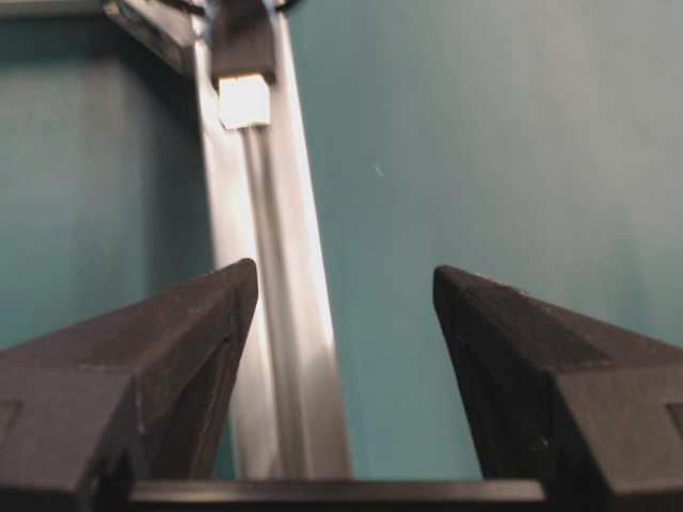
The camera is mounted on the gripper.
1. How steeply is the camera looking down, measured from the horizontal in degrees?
Approx. 70 deg
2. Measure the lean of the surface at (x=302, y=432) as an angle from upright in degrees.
Approx. 82 deg
